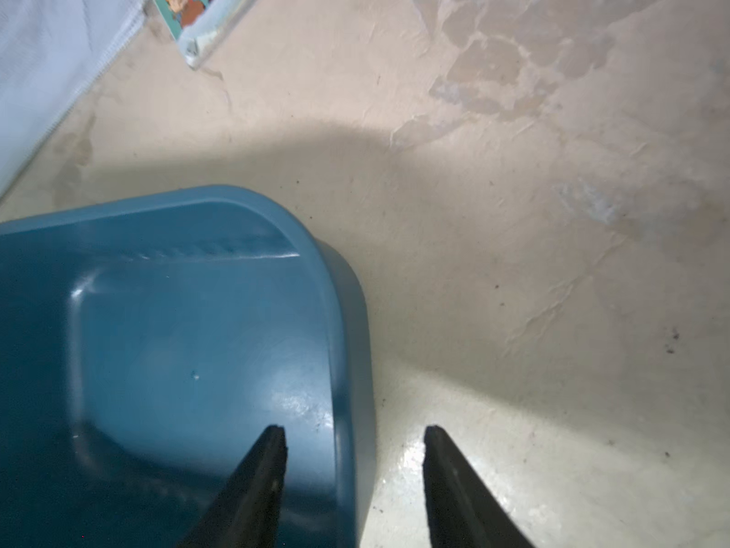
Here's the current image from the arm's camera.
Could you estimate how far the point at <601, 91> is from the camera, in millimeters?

~127 millimeters

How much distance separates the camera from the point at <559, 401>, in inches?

~5.2 inches

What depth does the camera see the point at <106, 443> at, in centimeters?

~19.7 centimeters

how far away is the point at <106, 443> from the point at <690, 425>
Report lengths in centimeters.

~30.6 centimeters

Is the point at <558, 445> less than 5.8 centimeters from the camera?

no

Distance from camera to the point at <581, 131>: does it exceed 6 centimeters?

yes

